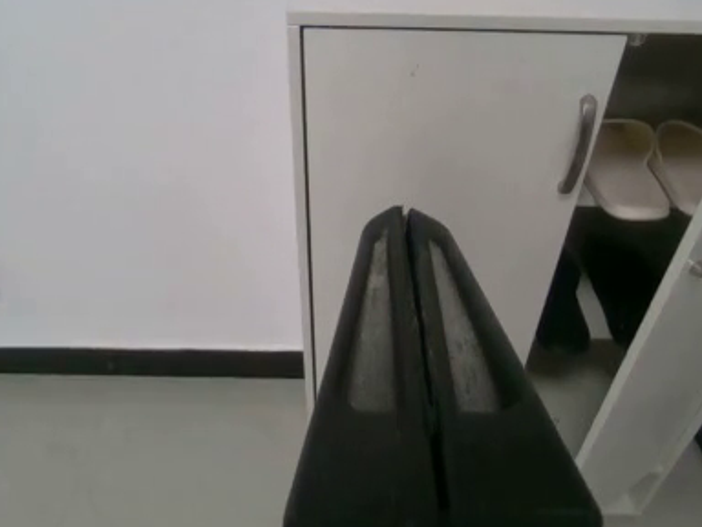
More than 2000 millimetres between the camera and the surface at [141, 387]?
Nope.
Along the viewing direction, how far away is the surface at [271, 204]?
Looks like 817 millimetres.
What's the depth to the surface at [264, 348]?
I'd estimate 1004 millimetres.
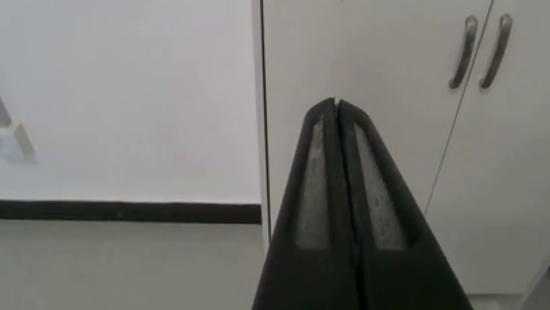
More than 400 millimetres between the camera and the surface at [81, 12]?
Yep.
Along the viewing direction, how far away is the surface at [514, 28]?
Looks like 439 millimetres.
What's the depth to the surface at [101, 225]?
I'd estimate 1060 millimetres.
